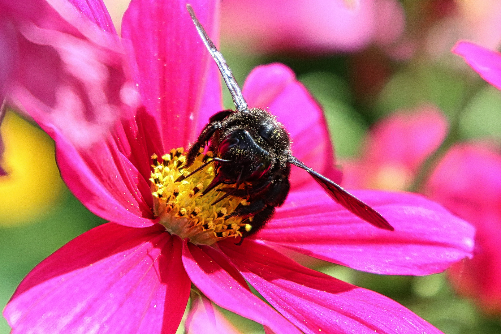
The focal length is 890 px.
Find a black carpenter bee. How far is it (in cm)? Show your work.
Pixel: (258, 156)
Edges: (186, 6), (385, 228)
Apparent size = √((385 - 186)² + (228 - 6)²) = 298 px
Real size ≈ 3.6 cm
Depth = focal length × real size / apparent size = 890 × 3.6 / 298 = 10.8 cm
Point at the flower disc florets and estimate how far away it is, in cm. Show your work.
Pixel: (192, 199)
Edges: (152, 156), (234, 237)
Apparent size = √((234 - 152)² + (237 - 156)²) = 115 px
Real size ≈ 1.5 cm
Depth = focal length × real size / apparent size = 890 × 1.5 / 115 = 11.6 cm
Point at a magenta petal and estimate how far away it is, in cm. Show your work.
Pixel: (366, 241)
Edges: (267, 223), (472, 243)
Apparent size = √((472 - 267)² + (243 - 223)²) = 206 px
Real size ≈ 2.7 cm
Depth = focal length × real size / apparent size = 890 × 2.7 / 206 = 11.7 cm
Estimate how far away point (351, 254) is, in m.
0.11
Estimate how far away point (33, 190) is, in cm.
16.9
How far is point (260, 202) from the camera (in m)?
0.11
